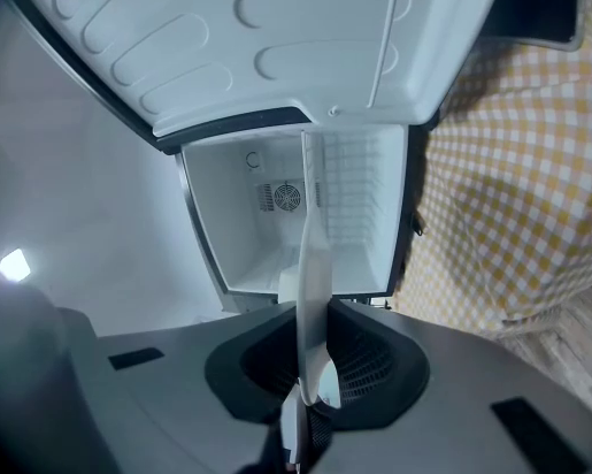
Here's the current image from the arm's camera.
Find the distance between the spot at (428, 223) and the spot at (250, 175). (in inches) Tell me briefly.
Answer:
It's about 19.0 in.
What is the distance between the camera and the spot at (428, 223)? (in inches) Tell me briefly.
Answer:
Around 10.1 in.
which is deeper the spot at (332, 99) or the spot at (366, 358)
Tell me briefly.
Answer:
It's the spot at (332, 99).
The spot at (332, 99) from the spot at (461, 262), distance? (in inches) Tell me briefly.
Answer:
I get 10.3 in.
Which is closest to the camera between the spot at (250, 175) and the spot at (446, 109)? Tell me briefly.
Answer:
Should be the spot at (446, 109).
